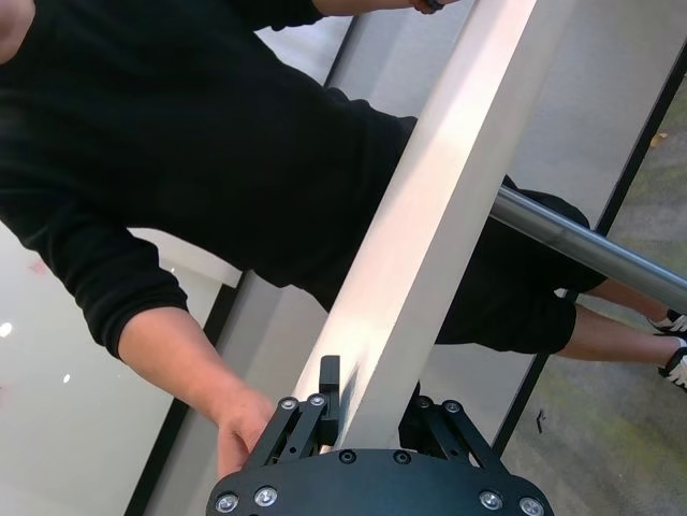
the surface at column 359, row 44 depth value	124.6 cm.
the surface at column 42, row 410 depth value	125.8 cm.
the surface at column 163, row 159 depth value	57.1 cm.
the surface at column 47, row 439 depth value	126.9 cm.
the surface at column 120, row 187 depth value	58.2 cm.
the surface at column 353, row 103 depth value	72.0 cm.
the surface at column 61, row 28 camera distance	51.1 cm.
